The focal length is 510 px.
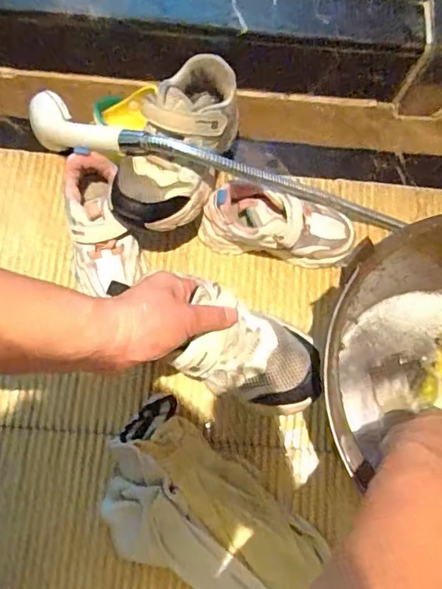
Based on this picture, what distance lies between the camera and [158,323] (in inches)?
13.94

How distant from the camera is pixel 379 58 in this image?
583 millimetres

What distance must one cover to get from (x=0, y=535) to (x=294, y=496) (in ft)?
0.98

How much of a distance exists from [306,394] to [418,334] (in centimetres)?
15.3

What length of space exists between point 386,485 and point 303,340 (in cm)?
18.8

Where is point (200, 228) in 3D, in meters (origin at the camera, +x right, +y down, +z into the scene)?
(-0.023, -0.075, 0.582)

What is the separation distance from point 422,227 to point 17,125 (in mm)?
513

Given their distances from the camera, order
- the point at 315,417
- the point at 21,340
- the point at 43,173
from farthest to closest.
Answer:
the point at 43,173 → the point at 315,417 → the point at 21,340

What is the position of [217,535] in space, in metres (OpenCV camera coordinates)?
(-0.003, 0.233, 0.491)

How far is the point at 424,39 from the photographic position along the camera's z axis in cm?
56.1

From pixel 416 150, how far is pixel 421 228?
0.932ft

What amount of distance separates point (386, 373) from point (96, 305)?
30.6cm

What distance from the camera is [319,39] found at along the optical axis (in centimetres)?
56.0

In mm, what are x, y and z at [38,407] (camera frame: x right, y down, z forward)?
(-193, 120, 541)

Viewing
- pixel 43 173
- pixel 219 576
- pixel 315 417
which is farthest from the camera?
pixel 43 173

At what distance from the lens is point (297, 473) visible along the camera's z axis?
529 millimetres

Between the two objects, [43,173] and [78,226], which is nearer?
[78,226]

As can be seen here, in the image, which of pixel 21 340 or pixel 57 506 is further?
pixel 57 506

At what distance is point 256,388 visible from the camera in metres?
0.45

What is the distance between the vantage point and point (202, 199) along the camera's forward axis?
538mm

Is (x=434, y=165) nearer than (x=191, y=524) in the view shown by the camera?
No

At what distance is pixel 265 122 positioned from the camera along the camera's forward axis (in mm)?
646

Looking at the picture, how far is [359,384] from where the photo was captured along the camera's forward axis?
497 mm
